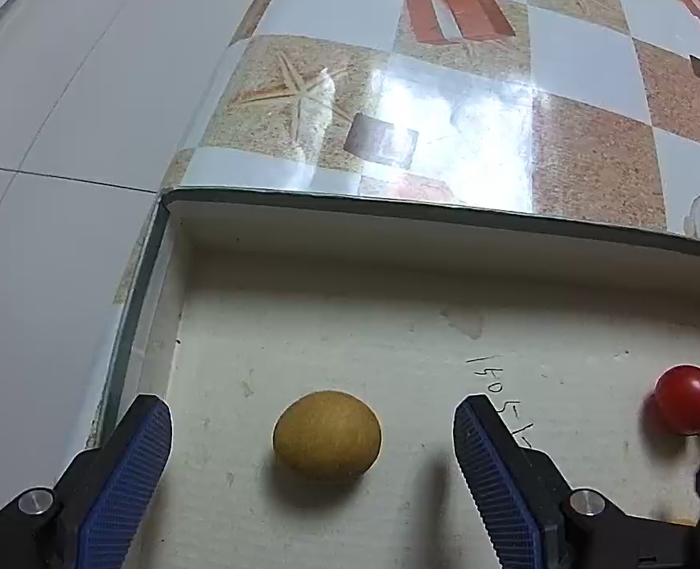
**Which of the shallow box located at (467, 238) and the brown longan located at (326, 434) is at the greater distance from the camera?**
shallow box

**camera-to-pixel (12, 432) minus camera-to-pixel (626, 441), in centimetres?**
53.4

**How far does pixel (287, 446) lie from the point of view of this shot, in centimetres?**
11.7

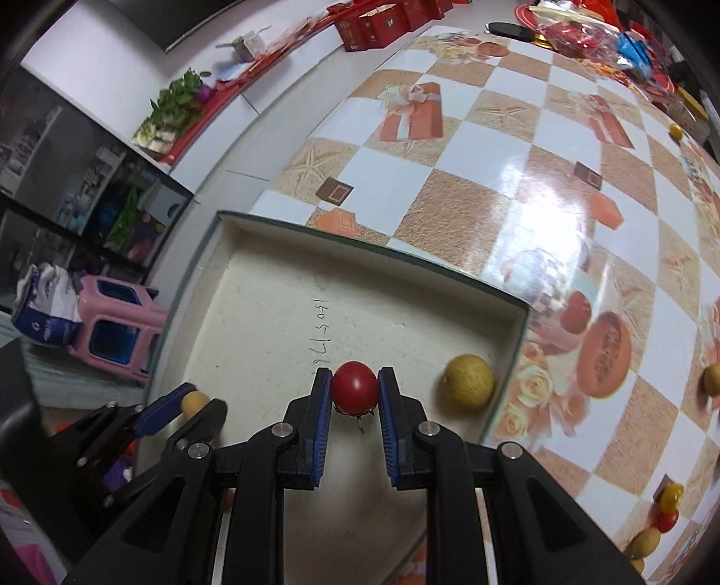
**Which of pixel (560, 240) and the red cherry tomato located at (353, 385) is at the greater distance from the camera?**
pixel (560, 240)

**How far does pixel (305, 149) lie from the point of view of this shot, in centimetres?**
21.8

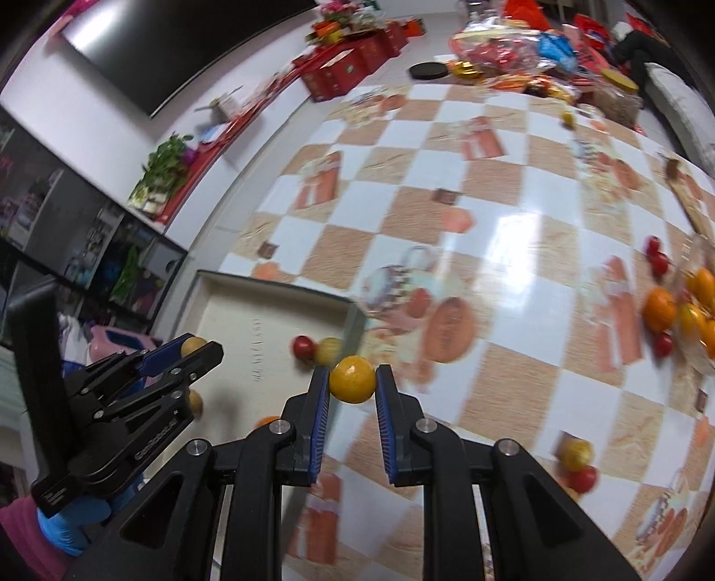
**Which of the small yellow-orange fruit located at (352, 379) and pixel (290, 224) is at the greater distance from the camera?**
pixel (290, 224)

**How far does pixel (363, 234) lie from the point of view of this shot, in centimetres?**
26.7

